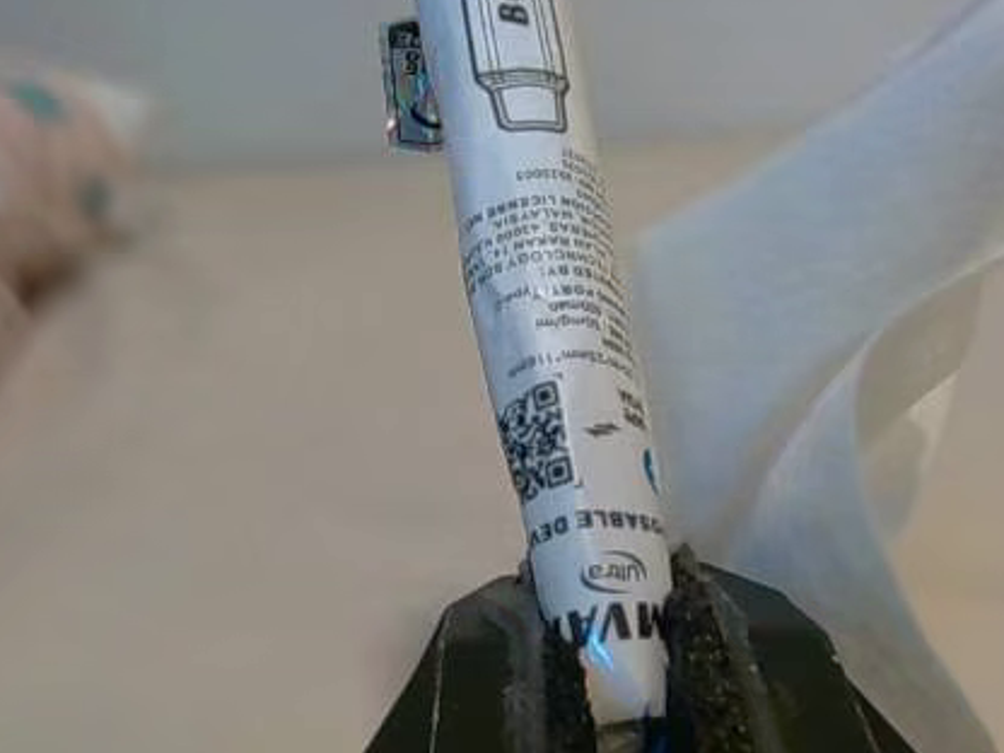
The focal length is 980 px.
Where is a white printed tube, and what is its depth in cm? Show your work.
Position in the image: (536, 235)
Edges: (489, 384), (633, 354)
Size in pixels = sqrt((633 - 489)^2 + (384 - 354)^2) = 147 px
Physical size: about 1.5 cm
Depth = focal length * physical size / size in pixels = 980 * 1.5 / 147 = 10.0 cm
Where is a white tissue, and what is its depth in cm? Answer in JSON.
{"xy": [804, 300], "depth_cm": 11.8}
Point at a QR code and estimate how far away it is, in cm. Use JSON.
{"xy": [532, 421], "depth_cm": 9.6}
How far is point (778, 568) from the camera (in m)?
0.113
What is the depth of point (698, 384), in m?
0.118
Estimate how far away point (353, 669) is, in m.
0.272
